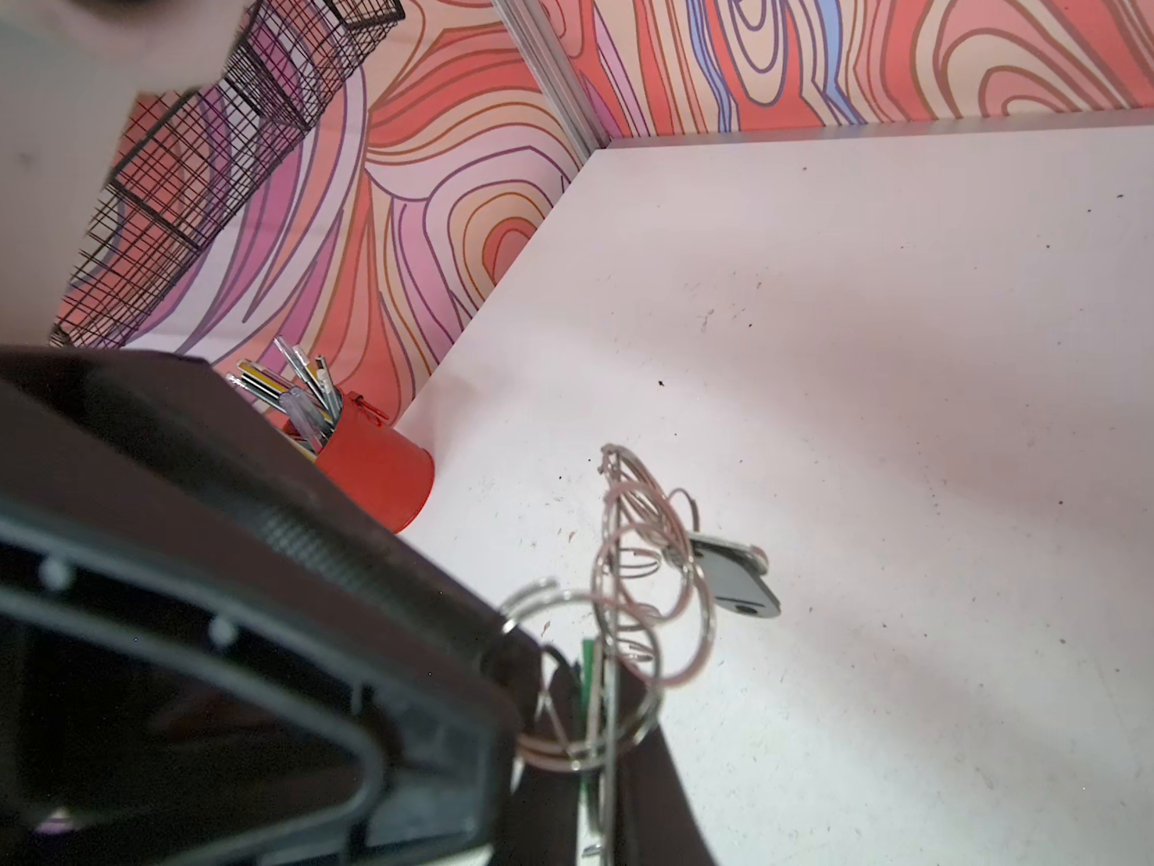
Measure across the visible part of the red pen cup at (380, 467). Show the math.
Real size ≈ 10.8 cm
Edge pixels: (335, 428), (423, 504)
Size in pixels = √((423 - 335)² + (504 - 428)²) = 116 px
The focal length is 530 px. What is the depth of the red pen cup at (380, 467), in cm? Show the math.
Depth = focal length · real size / size in pixels = 530 · 10.8 / 116 = 49.3 cm
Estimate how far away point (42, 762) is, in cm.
6.6
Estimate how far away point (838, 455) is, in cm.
33.8
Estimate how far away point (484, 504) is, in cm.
47.5
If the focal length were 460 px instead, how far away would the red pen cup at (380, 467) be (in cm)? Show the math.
Depth = focal length · real size / size in pixels = 460 · 10.8 / 116 = 42.8 cm
